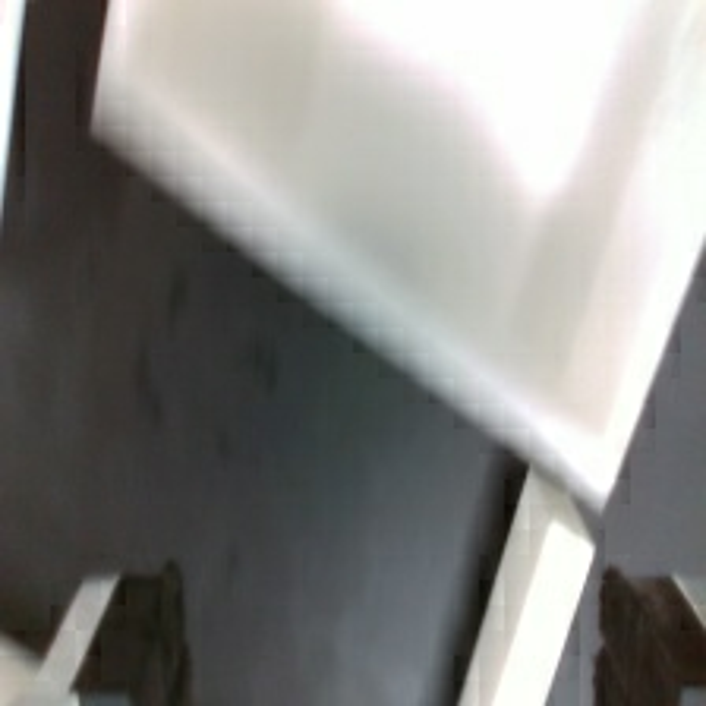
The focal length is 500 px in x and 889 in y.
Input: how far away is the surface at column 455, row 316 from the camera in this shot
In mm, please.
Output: About 228 mm.
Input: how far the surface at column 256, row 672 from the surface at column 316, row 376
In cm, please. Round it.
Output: About 10 cm.
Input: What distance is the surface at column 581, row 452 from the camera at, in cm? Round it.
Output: About 24 cm.
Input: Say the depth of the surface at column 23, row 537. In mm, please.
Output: About 252 mm.
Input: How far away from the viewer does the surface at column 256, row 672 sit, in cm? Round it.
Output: About 26 cm.
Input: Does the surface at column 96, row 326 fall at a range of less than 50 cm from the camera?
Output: Yes.
